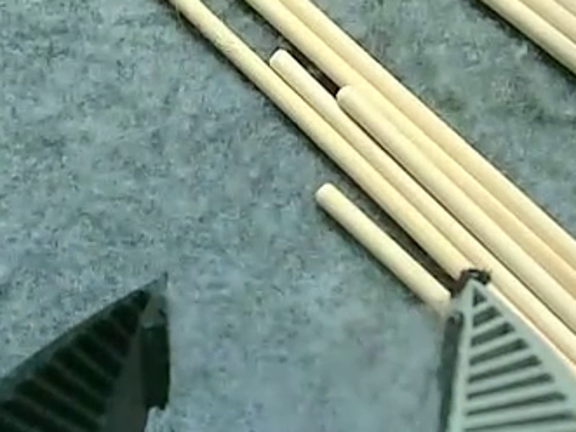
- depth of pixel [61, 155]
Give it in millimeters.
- 191 mm
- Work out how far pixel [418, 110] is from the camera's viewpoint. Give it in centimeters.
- 19.9 cm
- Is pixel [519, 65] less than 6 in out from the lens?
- no
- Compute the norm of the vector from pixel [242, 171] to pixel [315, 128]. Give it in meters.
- 0.021 m
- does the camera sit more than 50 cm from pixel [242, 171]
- no
